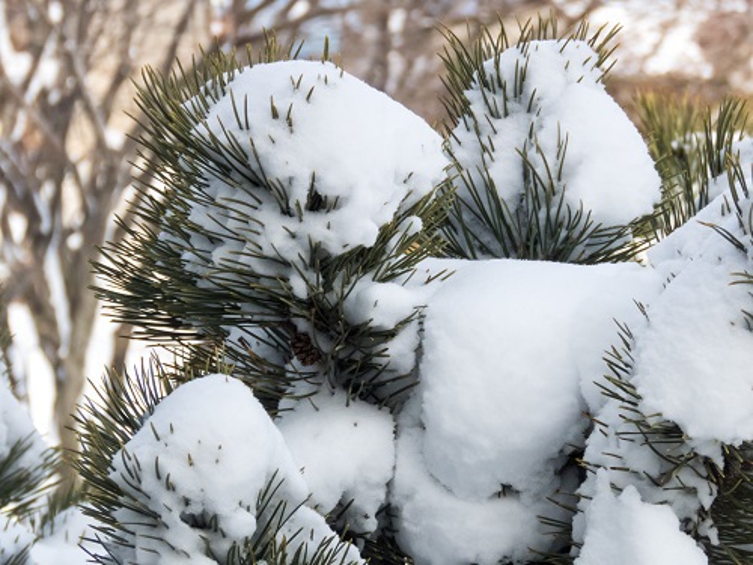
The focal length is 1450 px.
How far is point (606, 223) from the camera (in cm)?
106.8
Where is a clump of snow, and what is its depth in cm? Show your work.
Position in the image: (310, 166)
Edges: (190, 217), (422, 121)
Span in the image = √((422 − 190)² + (217 − 121)²) = 251 px
Actual span ≈ 16.0 cm
Depth = focal length × actual span / span in the image = 1450 × 16.0 / 251 = 92.4 cm
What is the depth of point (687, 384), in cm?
85.4
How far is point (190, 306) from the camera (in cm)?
98.6
